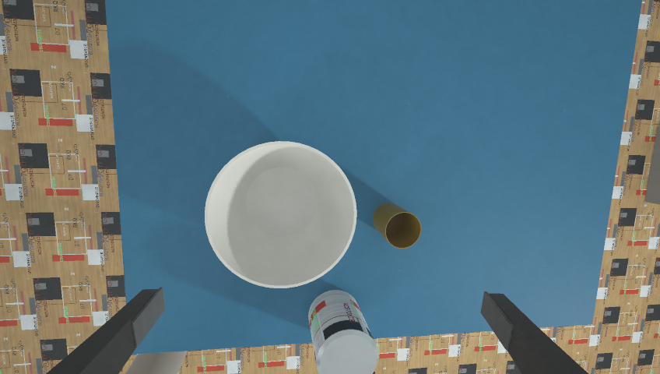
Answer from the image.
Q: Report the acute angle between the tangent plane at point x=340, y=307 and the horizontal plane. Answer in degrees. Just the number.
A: 90
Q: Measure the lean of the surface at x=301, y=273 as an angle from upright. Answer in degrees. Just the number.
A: 7
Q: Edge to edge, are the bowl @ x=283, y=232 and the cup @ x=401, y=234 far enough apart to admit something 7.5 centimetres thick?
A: No
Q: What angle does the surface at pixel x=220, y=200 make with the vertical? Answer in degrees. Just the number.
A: 19
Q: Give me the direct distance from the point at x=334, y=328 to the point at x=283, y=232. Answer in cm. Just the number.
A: 13.9
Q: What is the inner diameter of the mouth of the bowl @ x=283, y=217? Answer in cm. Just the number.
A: 15.9
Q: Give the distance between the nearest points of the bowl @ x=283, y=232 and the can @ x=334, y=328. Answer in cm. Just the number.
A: 6.1
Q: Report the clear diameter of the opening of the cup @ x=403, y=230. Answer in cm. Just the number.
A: 4.5
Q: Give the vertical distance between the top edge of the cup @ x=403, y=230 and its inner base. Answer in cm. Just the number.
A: 5.7
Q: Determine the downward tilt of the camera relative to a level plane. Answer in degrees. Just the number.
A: 78
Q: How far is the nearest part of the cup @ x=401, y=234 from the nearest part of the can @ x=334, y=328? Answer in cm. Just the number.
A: 9.8
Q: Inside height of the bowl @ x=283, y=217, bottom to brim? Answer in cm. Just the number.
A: 8.2
